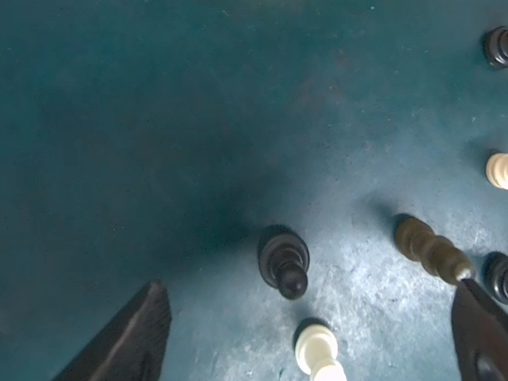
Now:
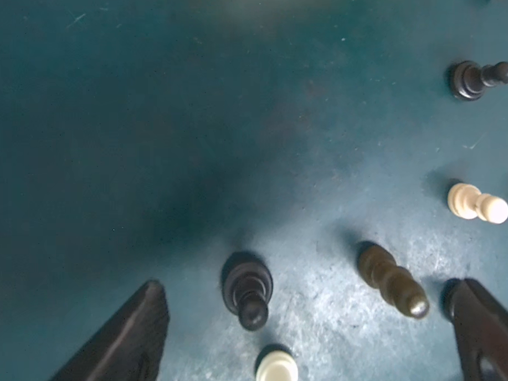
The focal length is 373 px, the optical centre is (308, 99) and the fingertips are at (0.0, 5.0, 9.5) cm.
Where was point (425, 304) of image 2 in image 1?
[470, 272]
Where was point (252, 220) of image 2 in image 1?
[286, 193]
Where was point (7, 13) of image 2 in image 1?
out of view
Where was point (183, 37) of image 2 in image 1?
[210, 9]
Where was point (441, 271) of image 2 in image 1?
[482, 244]
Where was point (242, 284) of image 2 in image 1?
[278, 256]
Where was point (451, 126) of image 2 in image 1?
[488, 95]
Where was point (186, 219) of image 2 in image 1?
[220, 193]
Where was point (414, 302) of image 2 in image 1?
[459, 269]
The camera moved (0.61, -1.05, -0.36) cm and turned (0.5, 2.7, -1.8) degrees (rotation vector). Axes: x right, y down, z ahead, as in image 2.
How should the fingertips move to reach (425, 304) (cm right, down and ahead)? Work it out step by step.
Same point in image 1: (470, 272)
Lens distortion: small, but non-square pixels can throw off triangulation
Depth ≈ 13.4 cm
Right of the camera ≈ 4.2 cm
Down from the camera ≈ 6.9 cm
Offset = (right, down, depth) - fingertips = (4.2, 6.9, 13.4) - (0.0, 5.0, 9.5) = (4.2, 1.9, 3.9) cm
Would the fingertips close on that exact spot? no
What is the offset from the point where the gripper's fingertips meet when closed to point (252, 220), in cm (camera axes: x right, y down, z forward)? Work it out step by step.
Same point in image 1: (286, 193)
Lens distortion: small, but non-square pixels can throw off triangulation
Depth ≈ 16.1 cm
Right of the camera ≈ -2.4 cm
Down from the camera ≈ 4.9 cm
Offset = (right, down, depth) - fingertips = (-2.4, 4.9, 16.1) - (0.0, 5.0, 9.5) = (-2.4, -0.1, 6.6) cm
Would the fingertips close on that exact spot? no
